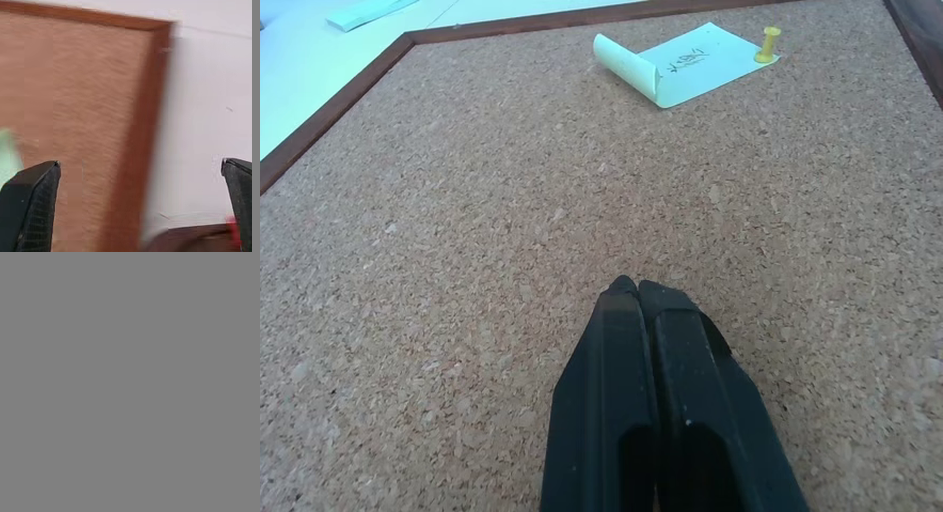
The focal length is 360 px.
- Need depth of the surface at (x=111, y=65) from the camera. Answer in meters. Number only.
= 0.242
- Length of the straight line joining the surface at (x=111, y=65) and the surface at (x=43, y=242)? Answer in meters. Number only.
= 0.178
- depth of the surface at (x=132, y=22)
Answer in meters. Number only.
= 0.280
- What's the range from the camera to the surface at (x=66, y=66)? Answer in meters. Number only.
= 0.239
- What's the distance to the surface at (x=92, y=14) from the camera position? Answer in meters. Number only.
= 0.286
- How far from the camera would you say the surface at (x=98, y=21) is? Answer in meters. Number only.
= 0.279
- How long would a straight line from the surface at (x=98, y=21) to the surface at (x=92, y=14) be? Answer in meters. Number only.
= 0.012
